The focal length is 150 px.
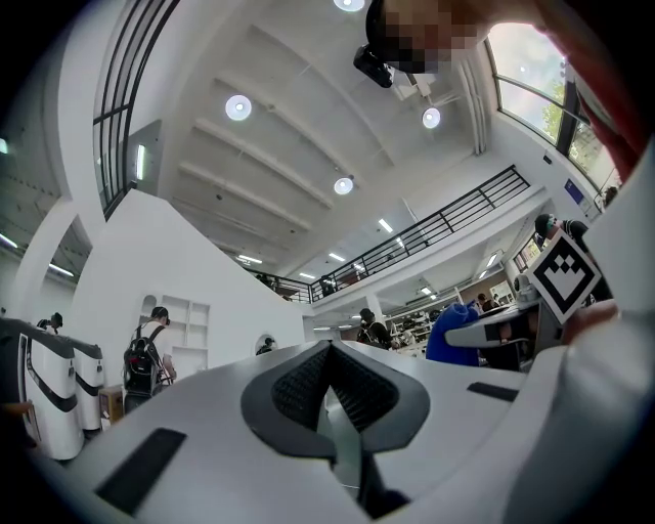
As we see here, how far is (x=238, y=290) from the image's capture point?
2.308 meters

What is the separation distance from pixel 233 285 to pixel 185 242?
1016 mm

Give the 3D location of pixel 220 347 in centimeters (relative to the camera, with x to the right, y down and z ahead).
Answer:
(-150.8, 119.5, 175.9)

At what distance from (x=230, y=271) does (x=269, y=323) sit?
3.659 ft

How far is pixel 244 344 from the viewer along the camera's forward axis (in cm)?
204.1

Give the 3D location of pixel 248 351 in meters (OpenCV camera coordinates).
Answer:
(-1.227, 1.373, 2.040)

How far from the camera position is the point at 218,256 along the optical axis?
2213 millimetres

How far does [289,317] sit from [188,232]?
2.316m

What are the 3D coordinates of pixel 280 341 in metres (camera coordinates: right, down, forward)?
(-0.844, 1.422, 2.555)

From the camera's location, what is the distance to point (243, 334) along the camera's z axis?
2.095 meters

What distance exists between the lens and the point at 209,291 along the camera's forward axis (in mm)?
1924

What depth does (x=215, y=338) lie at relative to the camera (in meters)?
1.753

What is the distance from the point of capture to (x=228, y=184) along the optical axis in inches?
170.76

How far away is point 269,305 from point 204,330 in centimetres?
117.2

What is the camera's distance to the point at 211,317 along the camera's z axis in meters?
1.817

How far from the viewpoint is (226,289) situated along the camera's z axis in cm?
214.7
